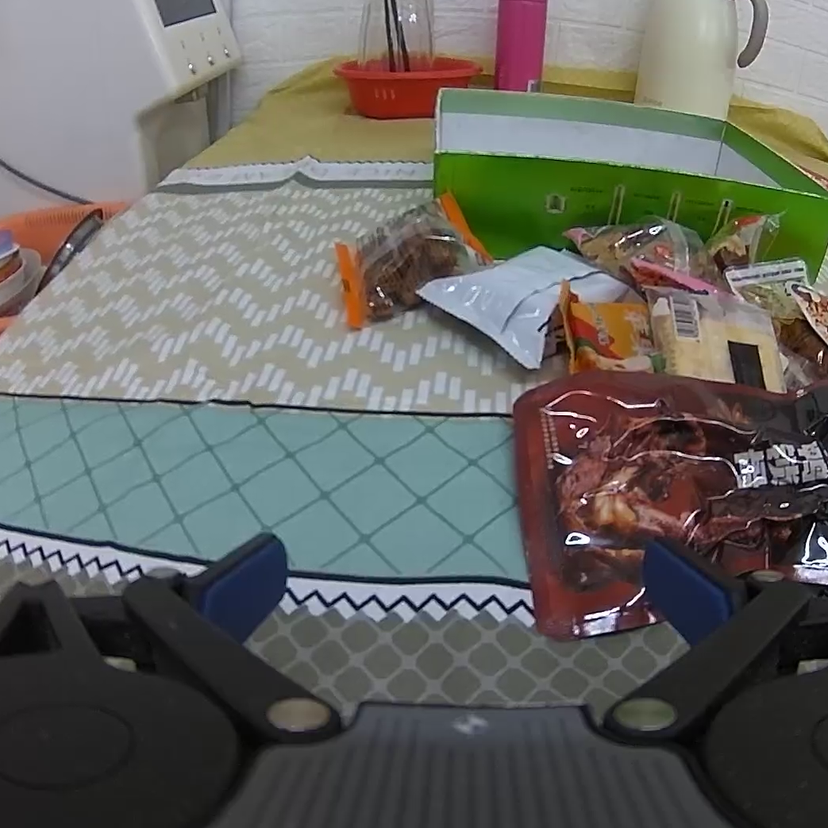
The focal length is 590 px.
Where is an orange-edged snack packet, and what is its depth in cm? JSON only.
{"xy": [423, 244], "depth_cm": 29.7}
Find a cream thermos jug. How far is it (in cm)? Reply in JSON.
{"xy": [692, 29], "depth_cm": 60.9}
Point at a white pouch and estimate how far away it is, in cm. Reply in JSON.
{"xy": [506, 302], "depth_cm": 28.2}
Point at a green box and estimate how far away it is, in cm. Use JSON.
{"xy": [533, 166], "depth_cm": 32.5}
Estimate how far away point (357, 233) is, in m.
0.391
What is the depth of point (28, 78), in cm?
50.0
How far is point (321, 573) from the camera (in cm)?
19.0
